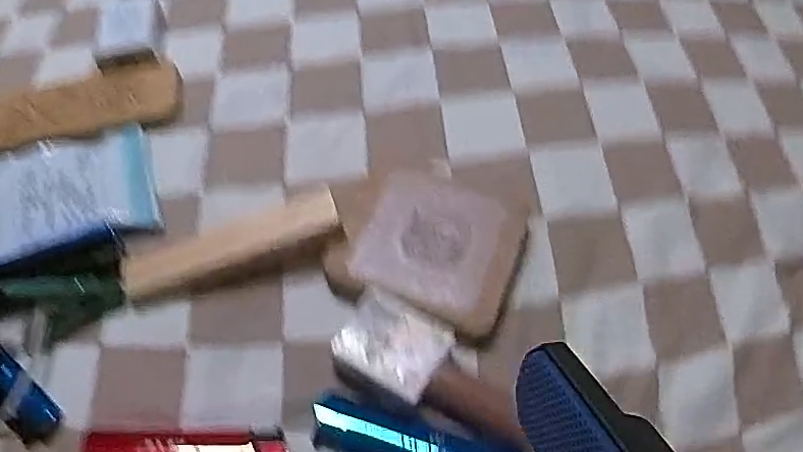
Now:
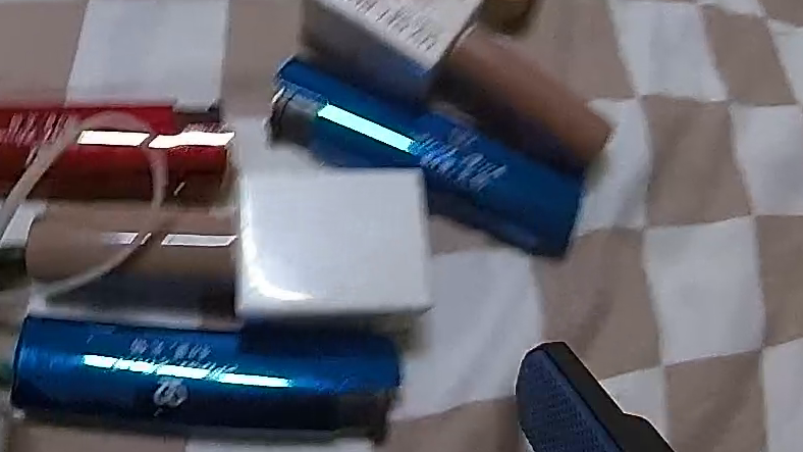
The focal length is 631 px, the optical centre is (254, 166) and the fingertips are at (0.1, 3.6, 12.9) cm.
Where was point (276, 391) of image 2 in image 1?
out of view
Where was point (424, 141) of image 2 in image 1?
[414, 439]
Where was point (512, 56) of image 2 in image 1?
[472, 379]
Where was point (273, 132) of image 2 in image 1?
[316, 441]
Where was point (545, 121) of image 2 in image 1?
[496, 422]
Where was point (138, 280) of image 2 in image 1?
out of view
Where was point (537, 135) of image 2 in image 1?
[491, 430]
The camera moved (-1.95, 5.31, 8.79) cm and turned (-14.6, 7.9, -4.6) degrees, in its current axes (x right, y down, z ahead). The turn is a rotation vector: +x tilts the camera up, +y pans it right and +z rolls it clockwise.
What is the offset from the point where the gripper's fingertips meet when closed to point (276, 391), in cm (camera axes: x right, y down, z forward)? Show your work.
Match in image 1: out of view, so can't triangulate
Depth by eye: about 11.8 cm
Right of the camera: about 0.4 cm
Down from the camera: about 4.4 cm
Offset = (right, down, depth) - fingertips = (0.4, 4.4, 11.8) - (0.1, 3.6, 12.9) = (0.3, 0.8, -1.1) cm
Between the fingers? yes
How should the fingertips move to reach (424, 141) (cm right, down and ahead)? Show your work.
Match in image 1: (414, 439)
Lens distortion: too large to triangulate
Depth by eye: about 14.3 cm
Right of the camera: about 4.0 cm
Down from the camera: about -0.6 cm
Offset = (right, down, depth) - fingertips = (4.0, -0.6, 14.3) - (0.1, 3.6, 12.9) = (3.9, -4.2, 1.4) cm
Between the fingers? no
